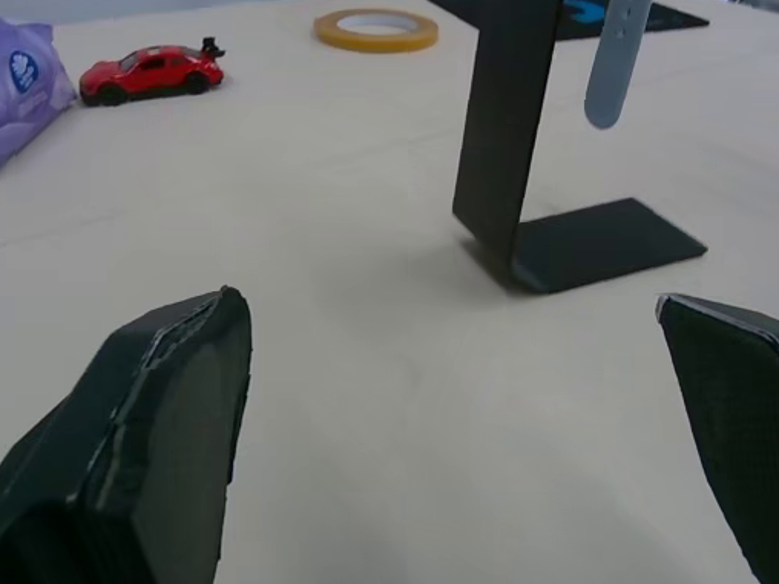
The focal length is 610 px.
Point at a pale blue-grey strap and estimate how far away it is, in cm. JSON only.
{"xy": [624, 26], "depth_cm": 22.9}
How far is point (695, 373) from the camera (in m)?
0.09
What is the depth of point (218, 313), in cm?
8.4
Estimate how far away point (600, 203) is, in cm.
34.3
